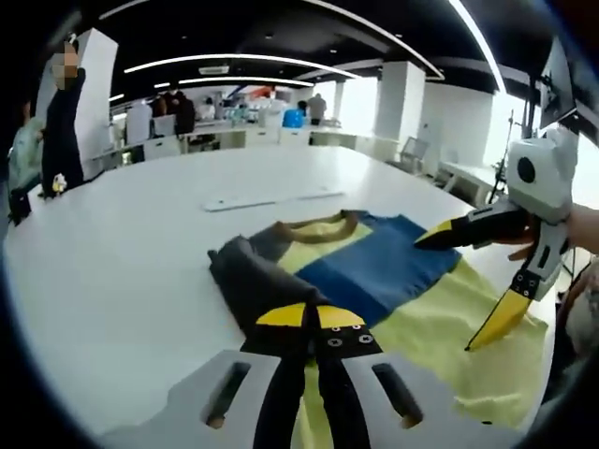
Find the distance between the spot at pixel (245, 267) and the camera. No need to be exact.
7 inches.
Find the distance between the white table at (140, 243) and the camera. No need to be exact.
9 inches.
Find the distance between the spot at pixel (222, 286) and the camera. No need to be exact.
7 inches.
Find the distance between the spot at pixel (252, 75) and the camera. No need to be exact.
182 inches.
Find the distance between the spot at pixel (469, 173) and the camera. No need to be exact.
58 inches.
